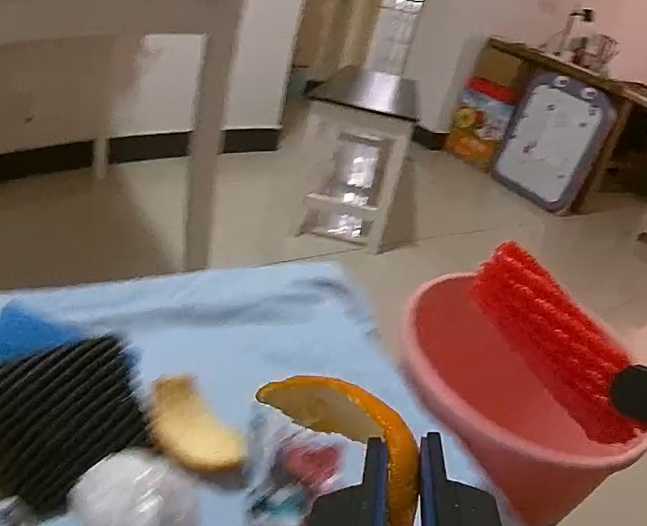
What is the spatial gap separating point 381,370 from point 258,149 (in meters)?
1.993

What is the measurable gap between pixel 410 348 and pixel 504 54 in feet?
8.666

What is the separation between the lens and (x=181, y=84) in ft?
6.083

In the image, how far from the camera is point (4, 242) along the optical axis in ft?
4.192

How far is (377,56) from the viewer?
10.690 ft

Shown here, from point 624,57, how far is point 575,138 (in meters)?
2.038

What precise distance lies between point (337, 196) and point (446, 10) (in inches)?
60.87

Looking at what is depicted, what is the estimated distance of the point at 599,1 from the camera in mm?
2884

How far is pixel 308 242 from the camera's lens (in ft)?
5.107

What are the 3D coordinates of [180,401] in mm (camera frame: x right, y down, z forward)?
(-88, 80, 282)

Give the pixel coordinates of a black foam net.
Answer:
(55, 413)

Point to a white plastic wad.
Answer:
(136,506)

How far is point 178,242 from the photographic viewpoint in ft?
4.674

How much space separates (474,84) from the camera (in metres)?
2.620

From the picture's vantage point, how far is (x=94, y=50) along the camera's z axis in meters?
1.576

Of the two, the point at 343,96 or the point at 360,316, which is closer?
the point at 360,316

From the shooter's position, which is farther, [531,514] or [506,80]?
[506,80]

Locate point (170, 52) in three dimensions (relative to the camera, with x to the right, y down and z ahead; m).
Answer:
(-0.617, -0.822, 1.750)

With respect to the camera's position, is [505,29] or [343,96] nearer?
[343,96]
